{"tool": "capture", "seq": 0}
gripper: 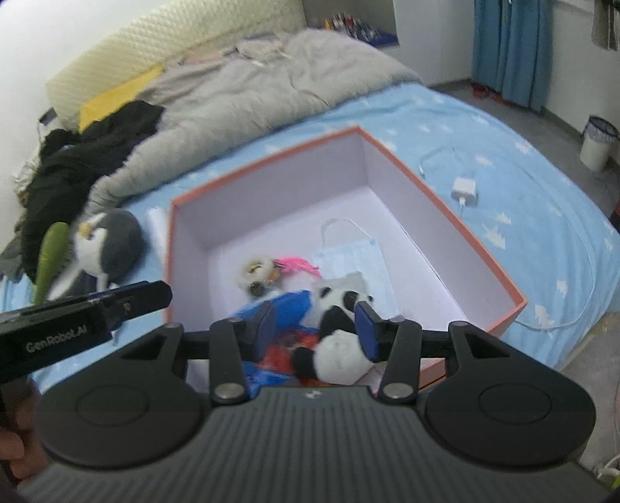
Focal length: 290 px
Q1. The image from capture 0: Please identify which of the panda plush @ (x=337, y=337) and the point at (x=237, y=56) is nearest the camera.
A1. The panda plush @ (x=337, y=337)

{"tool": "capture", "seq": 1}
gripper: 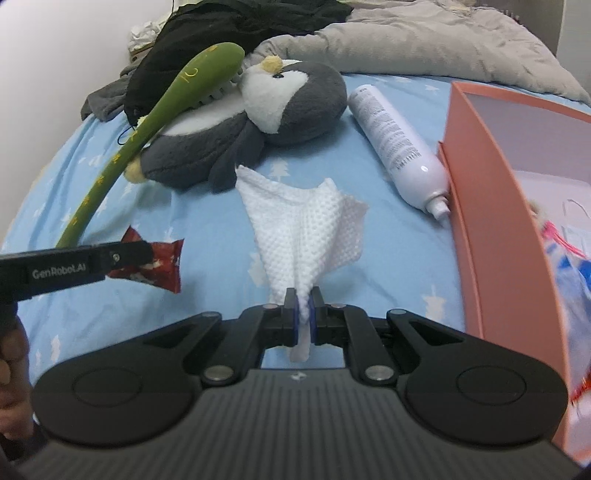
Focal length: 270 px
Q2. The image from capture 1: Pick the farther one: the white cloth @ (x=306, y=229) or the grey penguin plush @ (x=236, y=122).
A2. The grey penguin plush

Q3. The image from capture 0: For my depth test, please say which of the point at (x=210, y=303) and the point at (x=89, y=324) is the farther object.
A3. The point at (x=210, y=303)

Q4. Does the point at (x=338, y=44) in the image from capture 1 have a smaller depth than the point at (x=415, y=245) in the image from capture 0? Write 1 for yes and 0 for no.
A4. 0

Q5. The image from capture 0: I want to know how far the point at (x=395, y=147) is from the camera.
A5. Approx. 53.9 centimetres

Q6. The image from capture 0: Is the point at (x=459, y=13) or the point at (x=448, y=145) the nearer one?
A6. The point at (x=448, y=145)

